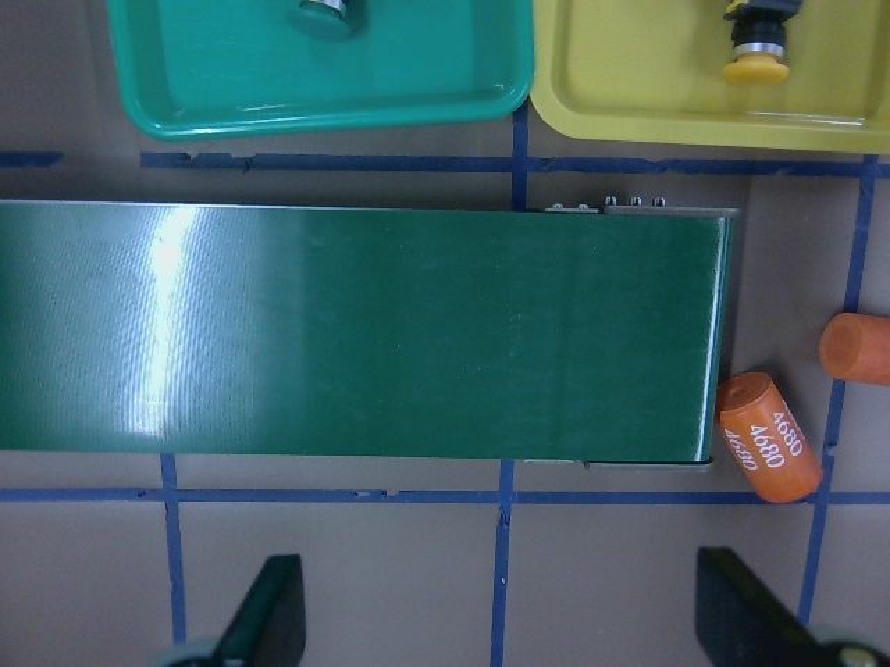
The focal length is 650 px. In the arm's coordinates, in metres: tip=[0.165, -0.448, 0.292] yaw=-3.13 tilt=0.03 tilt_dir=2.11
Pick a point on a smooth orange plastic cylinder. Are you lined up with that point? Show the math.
Smooth orange plastic cylinder: pixel (765, 438)
Going straight down, the gripper lands at: (463, 379)
Error right in the image ≈ 0.199 m
Error up in the image ≈ -0.052 m
Image right, in the arm's axes = (cos(yaw), sin(yaw)) = (cos(-3.13), sin(-3.13)) = (-1.000, -0.012)
Image up, in the arm's axes = (-sin(yaw), cos(yaw)) = (0.012, -1.000)
Move = error right * image right + error up * image up = 0.199 * (-1.000, -0.012) + (-0.052) * (0.012, -1.000) = (-0.200, 0.050) m
New position = tip + move = (0.165, -0.448) + (-0.200, 0.050) = (-0.035, -0.398) m
Distance to move = sqrt((-0.200)^2 + 0.050^2) = 0.206 m
Lined up (within 0.02 m)? 0.206 >= 0.02, so no
